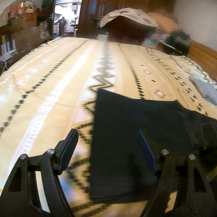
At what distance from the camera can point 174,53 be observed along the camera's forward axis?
1.216 m

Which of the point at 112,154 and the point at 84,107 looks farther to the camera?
the point at 84,107

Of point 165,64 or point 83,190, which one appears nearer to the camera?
point 83,190

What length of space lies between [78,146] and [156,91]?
0.336 m

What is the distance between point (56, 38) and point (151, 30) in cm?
144.2

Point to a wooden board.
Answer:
[216,63]

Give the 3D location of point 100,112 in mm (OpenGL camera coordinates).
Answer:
(-16, -9, -211)

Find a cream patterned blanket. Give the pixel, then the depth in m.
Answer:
(41, 83), 0.256 m

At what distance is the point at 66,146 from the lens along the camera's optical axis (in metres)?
0.080

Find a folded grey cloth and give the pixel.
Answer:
(205, 91)

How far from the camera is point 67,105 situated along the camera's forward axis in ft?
0.717

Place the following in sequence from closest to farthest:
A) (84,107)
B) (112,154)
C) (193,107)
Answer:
1. (112,154)
2. (84,107)
3. (193,107)

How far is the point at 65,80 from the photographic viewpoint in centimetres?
28.8

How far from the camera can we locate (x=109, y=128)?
18.4 centimetres

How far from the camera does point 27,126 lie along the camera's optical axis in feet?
0.503

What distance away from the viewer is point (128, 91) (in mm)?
315

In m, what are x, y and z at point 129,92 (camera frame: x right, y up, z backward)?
(0.064, 0.048, -0.309)

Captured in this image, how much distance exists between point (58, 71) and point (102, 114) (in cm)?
24.7

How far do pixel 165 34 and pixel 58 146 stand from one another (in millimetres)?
1904

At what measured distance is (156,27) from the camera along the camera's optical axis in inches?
46.04
